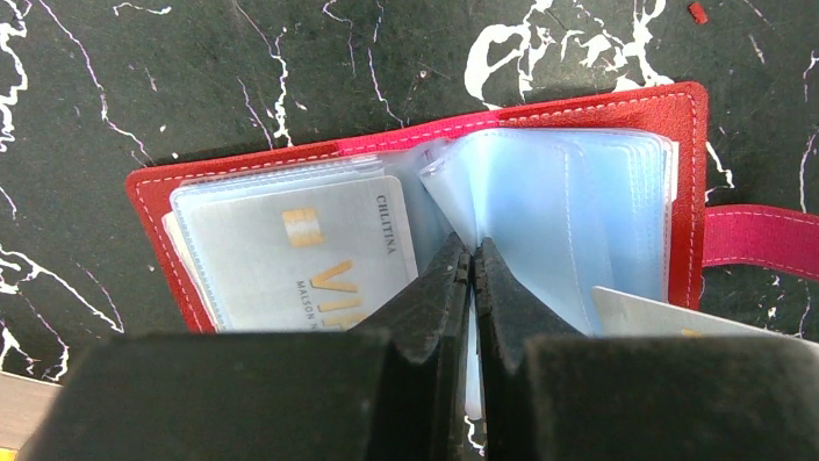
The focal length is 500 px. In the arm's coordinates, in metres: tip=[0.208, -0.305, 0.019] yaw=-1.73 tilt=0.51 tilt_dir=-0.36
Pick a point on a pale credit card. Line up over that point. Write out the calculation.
Pale credit card: pixel (301, 257)
Going straight down, the gripper lands at: (469, 240)
Error right in the image: about -0.048 m
Error up in the image: about 0.001 m
Image right, in the arm's axes = (cos(yaw), sin(yaw)) = (cos(-1.73), sin(-1.73)) = (-0.159, -0.987)
Image up, in the arm's axes = (-sin(yaw), cos(yaw)) = (0.987, -0.159)
Move = error right * image right + error up * image up = -0.048 * (-0.159, -0.987) + 0.001 * (0.987, -0.159) = (0.009, 0.047) m
Goal = tip + move = (0.208, -0.305) + (0.009, 0.047) = (0.217, -0.258) m
Distance to move = sqrt(0.009^2 + 0.047^2) = 0.048 m
Lined up before the move (within 0.02 m)? 0.048 >= 0.02, so no
